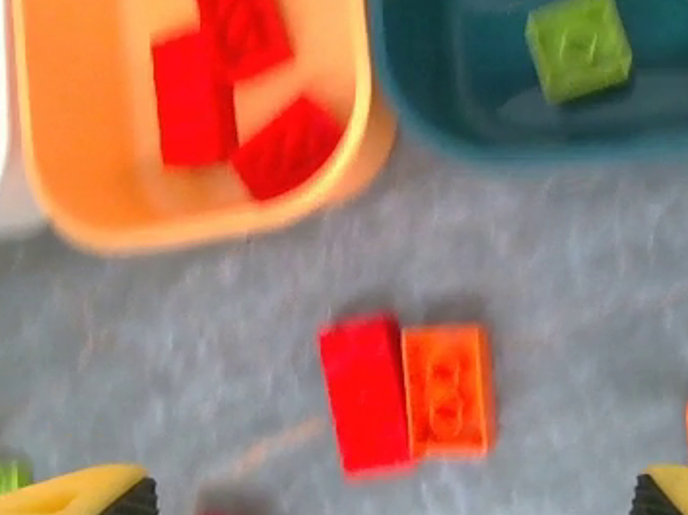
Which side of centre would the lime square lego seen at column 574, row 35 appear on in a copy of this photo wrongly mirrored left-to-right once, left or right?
left

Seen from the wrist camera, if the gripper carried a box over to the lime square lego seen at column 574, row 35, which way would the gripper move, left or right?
right

